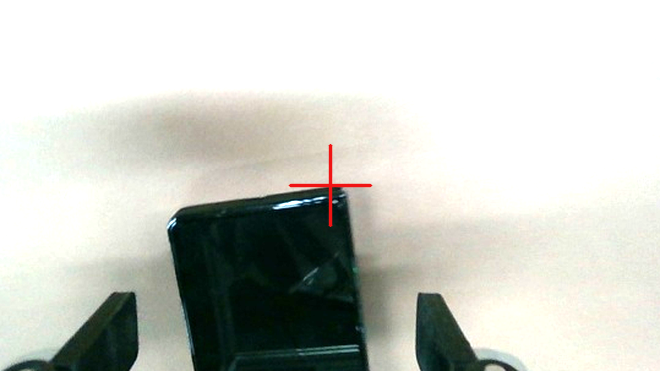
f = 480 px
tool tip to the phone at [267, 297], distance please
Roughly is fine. Roughly 3 cm
